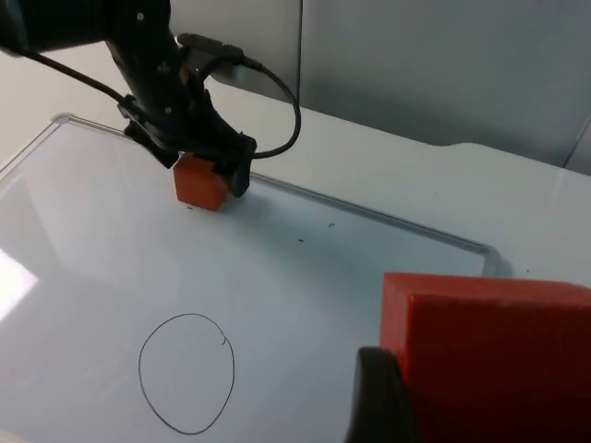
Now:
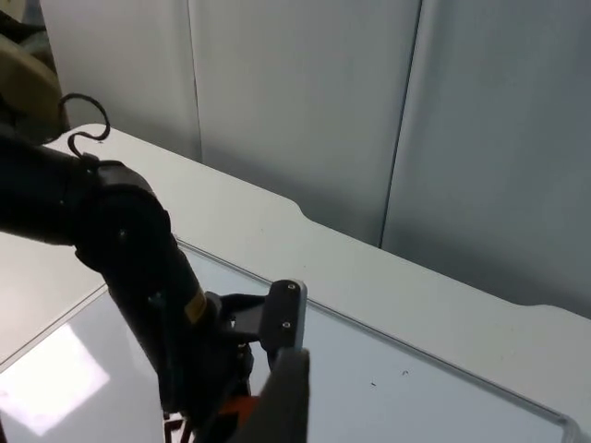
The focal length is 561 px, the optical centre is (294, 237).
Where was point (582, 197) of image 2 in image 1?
[497, 23]
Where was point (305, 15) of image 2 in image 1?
out of view
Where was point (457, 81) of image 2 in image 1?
out of view
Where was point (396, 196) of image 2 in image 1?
[309, 45]
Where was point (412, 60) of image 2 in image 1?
out of view
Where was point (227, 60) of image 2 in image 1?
out of view
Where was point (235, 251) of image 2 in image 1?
hidden
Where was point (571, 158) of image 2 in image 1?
out of view
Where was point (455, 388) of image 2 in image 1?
[382, 233]
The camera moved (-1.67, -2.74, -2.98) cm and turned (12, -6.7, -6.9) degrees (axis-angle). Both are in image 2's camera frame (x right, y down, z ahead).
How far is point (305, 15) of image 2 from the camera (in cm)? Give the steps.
Same point in image 1: out of view, so can't triangulate
Estimated depth ≈ 78.5 cm
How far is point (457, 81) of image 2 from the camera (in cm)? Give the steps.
Same point in image 1: out of view, so can't triangulate
Estimated depth ≈ 71.3 cm
